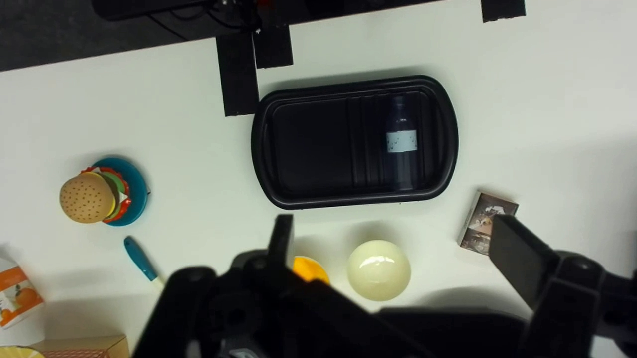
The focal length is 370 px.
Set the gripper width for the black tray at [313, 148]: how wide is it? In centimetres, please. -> approximately 15.4 centimetres
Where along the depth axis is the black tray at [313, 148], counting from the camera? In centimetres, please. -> approximately 49.3 centimetres
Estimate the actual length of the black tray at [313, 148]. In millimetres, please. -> approximately 260 millimetres
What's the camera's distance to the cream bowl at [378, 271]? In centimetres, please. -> approximately 48.4 centimetres
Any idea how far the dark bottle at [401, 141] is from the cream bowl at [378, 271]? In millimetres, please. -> approximately 174 millimetres
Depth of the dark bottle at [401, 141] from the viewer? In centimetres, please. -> approximately 44.1 centimetres
